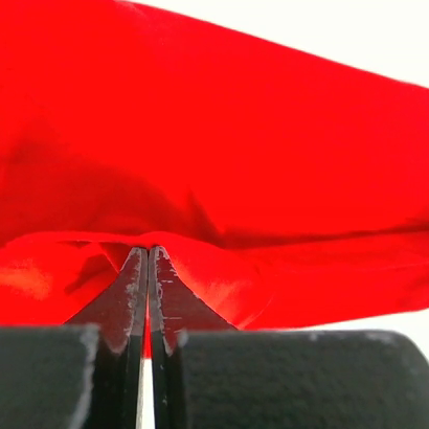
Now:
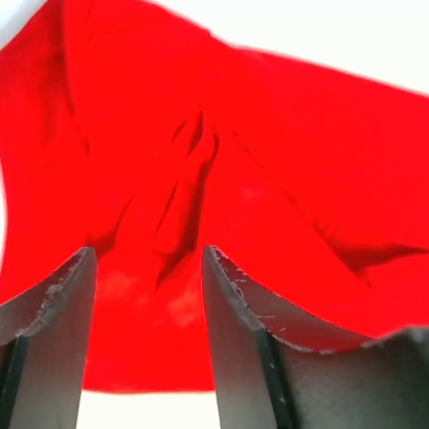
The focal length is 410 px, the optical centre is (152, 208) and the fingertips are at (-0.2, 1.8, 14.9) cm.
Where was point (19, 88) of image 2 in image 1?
out of view
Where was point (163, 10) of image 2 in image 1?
out of view
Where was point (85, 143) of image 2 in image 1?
out of view
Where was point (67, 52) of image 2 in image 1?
out of view
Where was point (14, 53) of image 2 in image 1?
out of view
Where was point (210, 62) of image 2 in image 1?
[84, 11]
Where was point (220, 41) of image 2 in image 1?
out of view
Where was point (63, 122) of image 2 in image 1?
out of view
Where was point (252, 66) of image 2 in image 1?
[127, 16]
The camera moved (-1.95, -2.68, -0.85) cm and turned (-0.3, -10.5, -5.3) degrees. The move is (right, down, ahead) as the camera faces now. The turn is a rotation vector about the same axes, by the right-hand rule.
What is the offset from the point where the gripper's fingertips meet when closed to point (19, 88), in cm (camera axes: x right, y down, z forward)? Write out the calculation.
Same point in image 1: out of view, so can't triangulate
Depth by eye: about 22.5 cm
Right of the camera = (x - centre x) * depth / focal length = (19 - 152) * 22.5 / 410 = -7.3 cm
Down from the camera = (y - centre y) * depth / focal length = (88 - 208) * 22.5 / 410 = -6.6 cm
Offset = (right, down, depth) - fingertips = (-7.3, -6.6, 22.5) - (-0.2, 1.8, 14.9) = (-7.1, -8.4, 7.6) cm
Is that point where the fingertips would close? no
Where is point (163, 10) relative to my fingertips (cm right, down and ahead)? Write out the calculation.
Same point in image 1: out of view, so can't triangulate
Depth by eye: about 22.5 cm
Right of the camera = (x - centre x) * depth / focal length = (163 - 152) * 22.5 / 410 = 0.6 cm
Down from the camera = (y - centre y) * depth / focal length = (10 - 208) * 22.5 / 410 = -10.9 cm
Offset = (right, down, depth) - fingertips = (0.6, -10.9, 22.5) - (-0.2, 1.8, 14.9) = (0.8, -12.7, 7.6) cm
Is that point where the fingertips would close? no
